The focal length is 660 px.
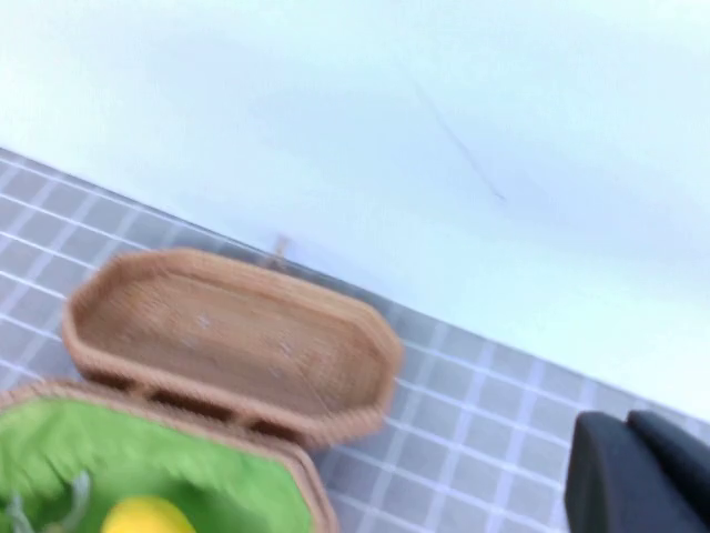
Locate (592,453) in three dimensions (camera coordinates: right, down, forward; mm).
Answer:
(37, 27, 102)

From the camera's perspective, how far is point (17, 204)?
0.650 meters

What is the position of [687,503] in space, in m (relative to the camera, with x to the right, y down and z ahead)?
(0.045, 0.030, 0.088)

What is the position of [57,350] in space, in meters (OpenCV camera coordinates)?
(-0.248, 0.066, 0.579)

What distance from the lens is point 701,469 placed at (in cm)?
9.3

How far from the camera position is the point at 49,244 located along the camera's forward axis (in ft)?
2.072

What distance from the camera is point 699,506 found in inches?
3.50

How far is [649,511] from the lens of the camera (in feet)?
0.274

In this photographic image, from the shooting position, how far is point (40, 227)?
2.102ft

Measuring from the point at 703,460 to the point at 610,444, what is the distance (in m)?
0.012

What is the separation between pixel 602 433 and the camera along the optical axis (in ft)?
0.343

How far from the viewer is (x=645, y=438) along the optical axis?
0.336 feet

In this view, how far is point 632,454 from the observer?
97 millimetres
